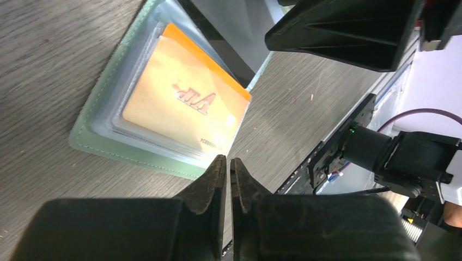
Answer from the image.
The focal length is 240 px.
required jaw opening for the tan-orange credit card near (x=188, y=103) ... 2.1 inches
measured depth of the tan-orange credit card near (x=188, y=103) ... 5.5 inches
